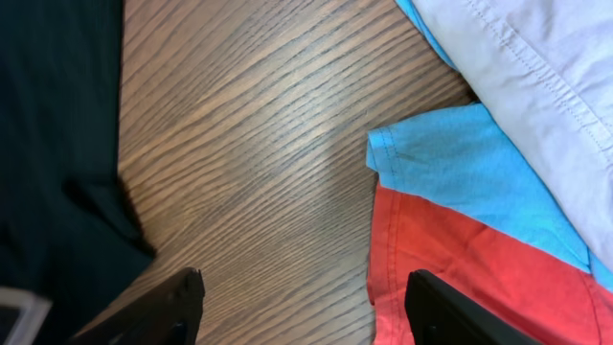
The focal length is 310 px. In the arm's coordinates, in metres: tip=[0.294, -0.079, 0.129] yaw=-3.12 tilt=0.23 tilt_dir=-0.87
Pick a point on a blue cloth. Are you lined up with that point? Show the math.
Blue cloth: pixel (443, 157)
Where the gripper would land: (332, 173)
Error right in the image ≈ 0.071 m
Error up in the image ≈ 0.017 m
Image right, in the arm's axes = (cos(yaw), sin(yaw)) = (cos(-3.12), sin(-3.12)) = (-1.000, -0.022)
Image up, in the arm's axes = (-sin(yaw), cos(yaw)) = (0.022, -1.000)
Move = error right · image right + error up · image up = 0.071 · (-1.000, -0.022) + 0.017 · (0.022, -1.000) = (-0.071, -0.019) m
New position = tip + move = (0.294, -0.079) + (-0.071, -0.019) = (0.223, -0.098) m
Distance to move = √((-0.071)² + (-0.019)²) = 0.073 m
Lined up (within 0.02 m)? 0.073 ≥ 0.02, so no
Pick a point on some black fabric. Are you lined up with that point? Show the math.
Black fabric: pixel (75, 252)
Where the gripper would land: (332, 173)
Error right in the image ≈ -0.237 m
Error up in the image ≈ -0.087 m
Image right, in the arm's axes = (cos(yaw), sin(yaw)) = (cos(-3.12), sin(-3.12)) = (-1.000, -0.022)
Image up, in the arm's axes = (-sin(yaw), cos(yaw)) = (0.022, -1.000)
Move = error right · image right + error up · image up = -0.237 · (-1.000, -0.022) + (-0.087) · (0.022, -1.000) = (0.235, 0.092) m
New position = tip + move = (0.294, -0.079) + (0.235, 0.092) = (0.529, 0.013) m
Distance to move = √(0.235² + 0.092²) = 0.252 m
Lined up (within 0.02 m)? 0.252 ≥ 0.02, so no
